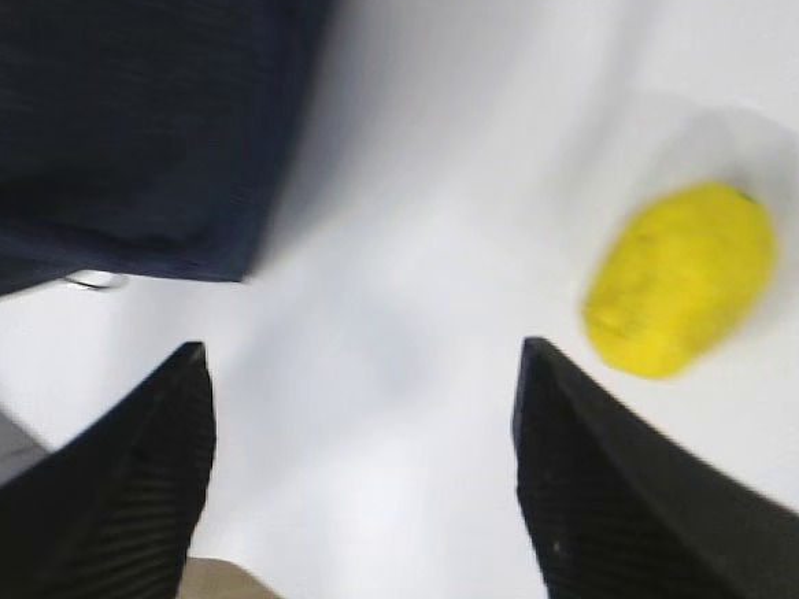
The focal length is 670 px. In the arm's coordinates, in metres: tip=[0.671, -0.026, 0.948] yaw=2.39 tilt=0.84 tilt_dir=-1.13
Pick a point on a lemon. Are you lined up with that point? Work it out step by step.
Lemon: pixel (679, 277)
Spot straight below the gripper: (657, 279)
Offset right in the image ≈ 0.007 m
Offset up in the image ≈ 0.001 m
Image right, in the arm's axes = (cos(yaw), sin(yaw)) = (cos(2.39), sin(2.39)) = (-0.731, 0.683)
Image up, in the arm's axes = (-sin(yaw), cos(yaw)) = (-0.683, -0.731)
Move = offset right * image right + offset up * image up = 0.007 * (-0.731, 0.683) + 0.001 * (-0.683, -0.731) = (-0.006, 0.004) m
New position = tip + move = (0.671, -0.026) + (-0.006, 0.004) = (0.665, -0.022) m
Length of the move = sqrt((-0.006)^2 + 0.004^2) = 0.007 m
Lined up (within 0.02 m)? 0.007 < 0.02, so yes
